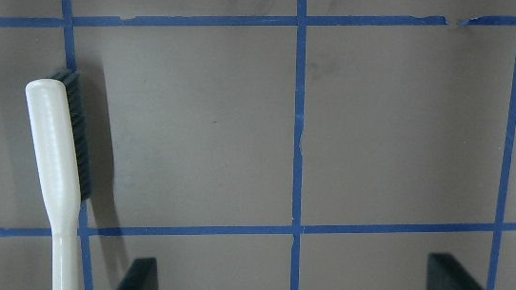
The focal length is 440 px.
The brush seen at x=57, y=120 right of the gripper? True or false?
False

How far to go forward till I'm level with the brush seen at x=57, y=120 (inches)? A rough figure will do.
10 inches

